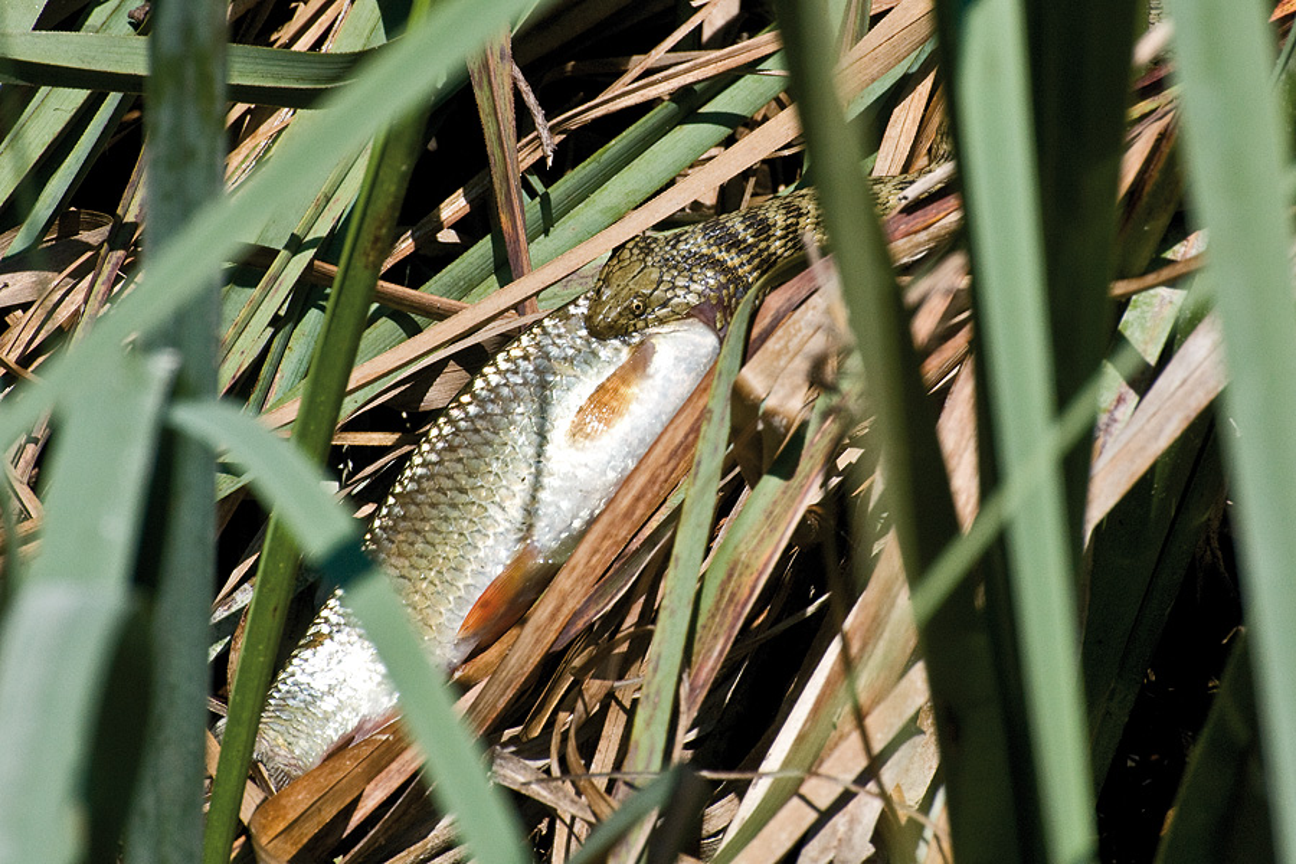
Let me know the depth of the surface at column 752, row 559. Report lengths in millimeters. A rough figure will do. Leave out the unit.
345
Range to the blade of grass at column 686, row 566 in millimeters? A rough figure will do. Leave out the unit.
327
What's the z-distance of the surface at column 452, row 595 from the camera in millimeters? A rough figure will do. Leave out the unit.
450
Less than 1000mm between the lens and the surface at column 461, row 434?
Yes
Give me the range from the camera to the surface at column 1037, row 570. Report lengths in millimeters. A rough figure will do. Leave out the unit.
222
